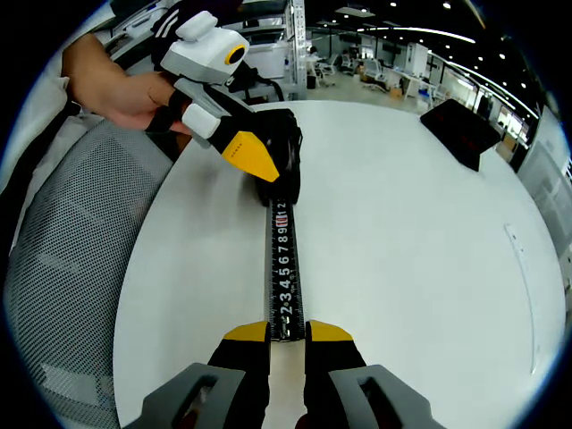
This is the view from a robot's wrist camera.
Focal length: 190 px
Question: What distance is there between the spot at pixel <365, 77> and the black tape measure at <283, 147>?
Answer: roughly 4.930 meters

Question: Distance, the spot at pixel <224, 215> to the spot at pixel <301, 272>?
Answer: It comes to 0.103 meters.

Question: Quick one: depth of the black tape measure at <283, 147>?
Answer: Looks like 0.168 meters.

